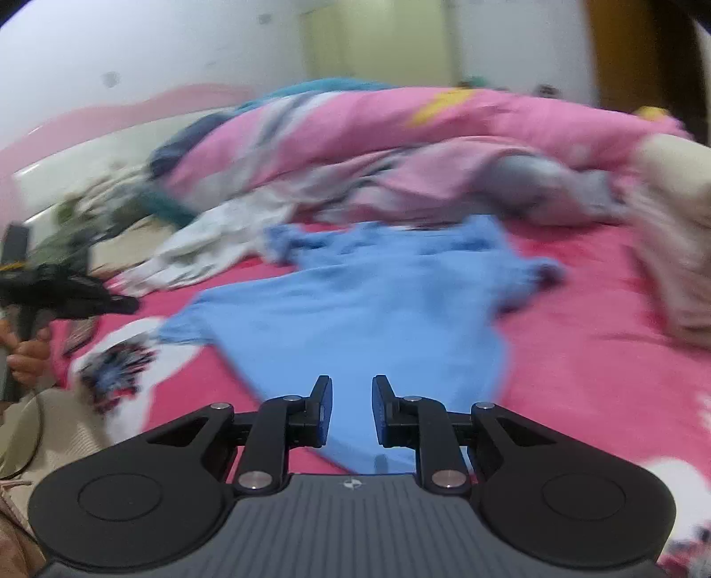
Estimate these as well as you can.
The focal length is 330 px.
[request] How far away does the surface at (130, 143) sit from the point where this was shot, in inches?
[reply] 41.2 in
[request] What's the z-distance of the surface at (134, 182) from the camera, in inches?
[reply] 32.0 in
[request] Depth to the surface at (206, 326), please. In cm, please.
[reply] 39.5 cm
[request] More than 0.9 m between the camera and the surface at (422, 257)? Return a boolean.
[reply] False
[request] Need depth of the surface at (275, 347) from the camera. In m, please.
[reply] 0.352 m
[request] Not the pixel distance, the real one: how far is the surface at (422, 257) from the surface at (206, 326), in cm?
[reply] 30.5 cm
